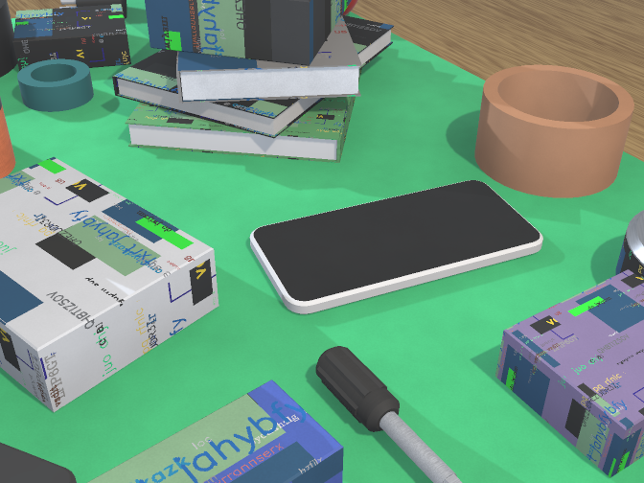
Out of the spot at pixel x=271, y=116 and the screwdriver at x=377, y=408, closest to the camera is the screwdriver at x=377, y=408.
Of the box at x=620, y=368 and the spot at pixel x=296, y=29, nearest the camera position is the box at x=620, y=368.
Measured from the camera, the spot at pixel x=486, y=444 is 0.338 metres away.
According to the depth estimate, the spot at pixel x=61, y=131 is 0.561 metres from the camera.
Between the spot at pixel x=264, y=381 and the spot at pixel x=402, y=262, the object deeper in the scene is the spot at pixel x=402, y=262.
